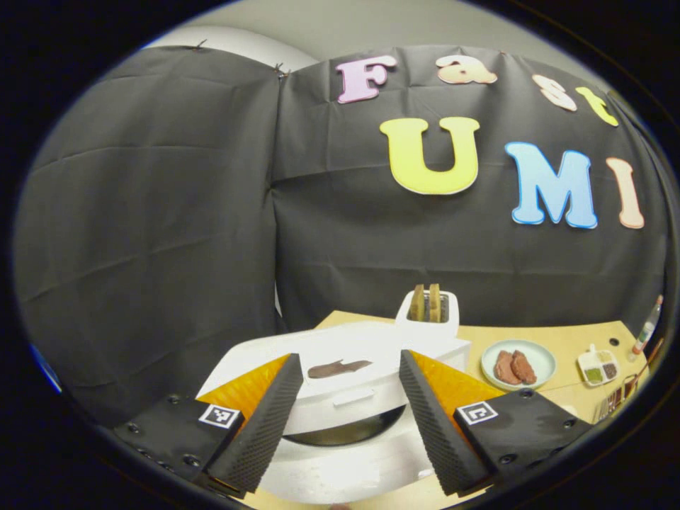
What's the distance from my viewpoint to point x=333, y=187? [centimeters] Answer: The estimated depth of point x=333, y=187 from the camera is 79.5 centimeters.
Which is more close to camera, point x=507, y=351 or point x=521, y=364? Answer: Between point x=507, y=351 and point x=521, y=364, the one that comes first in depth is point x=521, y=364.
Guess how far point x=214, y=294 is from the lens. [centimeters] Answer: From the viewpoint of this photo, point x=214, y=294 is 74.2 centimeters away.
